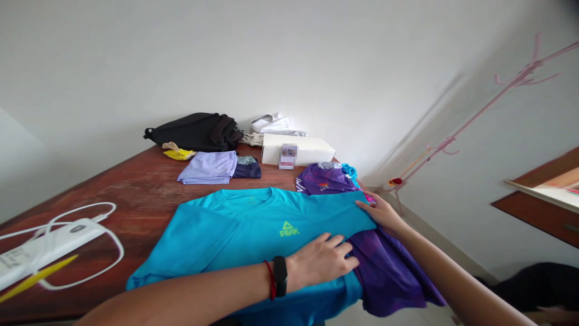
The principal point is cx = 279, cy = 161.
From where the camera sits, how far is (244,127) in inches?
41.23

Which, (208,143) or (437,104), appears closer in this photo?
(208,143)

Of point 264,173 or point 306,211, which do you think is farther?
point 264,173

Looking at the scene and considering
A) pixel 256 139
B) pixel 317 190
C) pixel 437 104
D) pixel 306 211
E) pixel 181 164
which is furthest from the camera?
pixel 437 104

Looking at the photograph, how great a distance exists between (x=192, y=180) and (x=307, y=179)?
16.92 inches

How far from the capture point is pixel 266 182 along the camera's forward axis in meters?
0.544

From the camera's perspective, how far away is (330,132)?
46.25 inches

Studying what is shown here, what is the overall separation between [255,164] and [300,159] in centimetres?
20.7

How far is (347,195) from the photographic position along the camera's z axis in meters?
0.457

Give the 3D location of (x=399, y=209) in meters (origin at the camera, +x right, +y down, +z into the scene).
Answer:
(1.271, 0.673, 1.483)

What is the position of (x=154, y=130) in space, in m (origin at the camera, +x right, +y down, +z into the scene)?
(-0.604, -0.191, 0.669)

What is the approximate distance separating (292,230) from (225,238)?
0.551 feet

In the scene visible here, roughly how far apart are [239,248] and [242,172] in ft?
1.036

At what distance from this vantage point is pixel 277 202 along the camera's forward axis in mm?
448

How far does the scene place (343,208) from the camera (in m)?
0.417

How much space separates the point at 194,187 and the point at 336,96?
45.55 inches

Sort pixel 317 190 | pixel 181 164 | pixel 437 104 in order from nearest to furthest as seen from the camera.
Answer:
pixel 317 190 < pixel 181 164 < pixel 437 104

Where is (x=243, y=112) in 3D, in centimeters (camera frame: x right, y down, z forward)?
(-27.2, -48.0, 103.9)

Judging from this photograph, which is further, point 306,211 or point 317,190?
point 317,190

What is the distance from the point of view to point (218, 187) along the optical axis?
49.4 centimetres

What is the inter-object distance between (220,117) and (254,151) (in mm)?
362

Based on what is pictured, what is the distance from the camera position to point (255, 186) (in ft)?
1.675

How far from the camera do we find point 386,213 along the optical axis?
1.119ft
